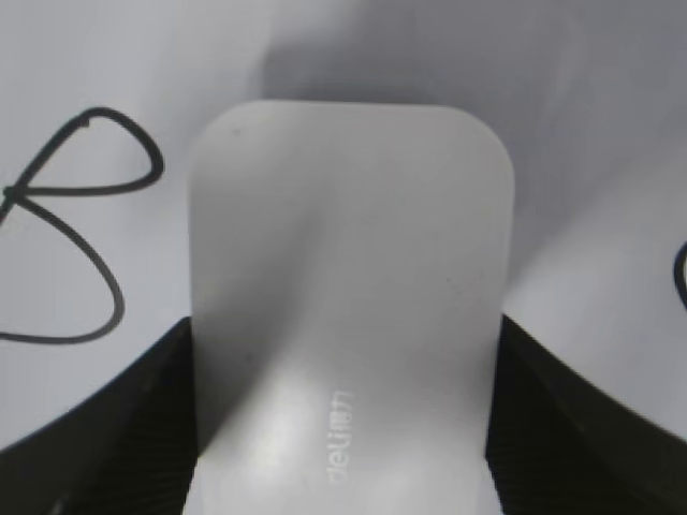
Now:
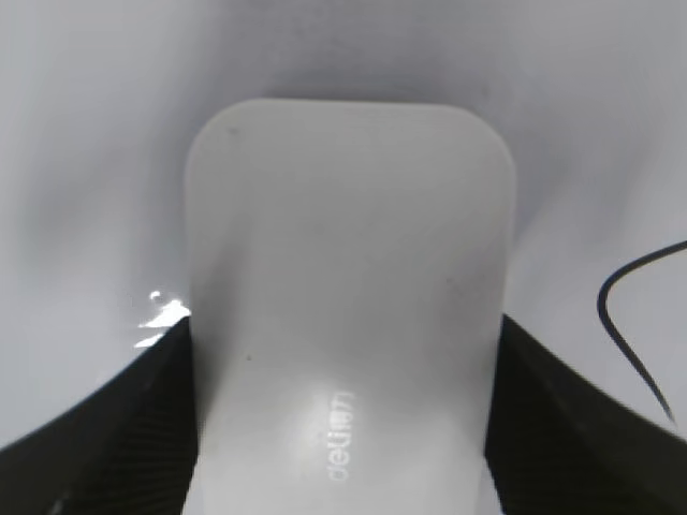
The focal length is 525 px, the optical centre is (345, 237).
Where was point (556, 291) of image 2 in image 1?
[656, 248]
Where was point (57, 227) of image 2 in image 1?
[170, 108]
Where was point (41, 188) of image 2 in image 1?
[161, 66]
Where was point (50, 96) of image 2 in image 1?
out of view
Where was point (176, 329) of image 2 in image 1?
on the gripper
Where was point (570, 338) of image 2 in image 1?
[663, 303]
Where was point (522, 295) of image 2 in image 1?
[617, 247]
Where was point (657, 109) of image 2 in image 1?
out of view
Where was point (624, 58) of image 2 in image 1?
out of view
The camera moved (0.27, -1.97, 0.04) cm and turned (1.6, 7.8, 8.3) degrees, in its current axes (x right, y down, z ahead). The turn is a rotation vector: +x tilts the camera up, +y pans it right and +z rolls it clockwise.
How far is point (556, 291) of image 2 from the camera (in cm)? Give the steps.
Same point in image 1: (656, 248)
Lens distortion: small
Without the rotation = (656, 248) rotated by (-1.6, -7.8, -8.3) degrees = (566, 224)
Parallax in y = 224 − 291 = -67 px
Pixels from centre = 224 − 237 = -13 px
Depth = (focal length × move down − pixels from centre × move ahead) / parallax = (525 × (-1.97) − (-13) × 0.04) / (-67) = (-1034.25 − (-0.52)) / (-67) = -1033.73 / (-67) = 15.4 cm
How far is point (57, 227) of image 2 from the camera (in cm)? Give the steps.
Same point in image 1: (170, 108)
Lens distortion: small
Without the rotation = (170, 108) rotated by (-1.6, -7.8, -8.3) degrees = (71, 150)
Parallax in y = 150 − 227 = -77 px
Pixels from centre = 150 − 237 = -87 px
Depth = (focal length × move down − pixels from centre × move ahead) / parallax = (525 × (-1.97) − (-87) × 0.04) / (-77) = (-1034.25 − (-3.48)) / (-77) = -1030.77 / (-77) = 13.4 cm
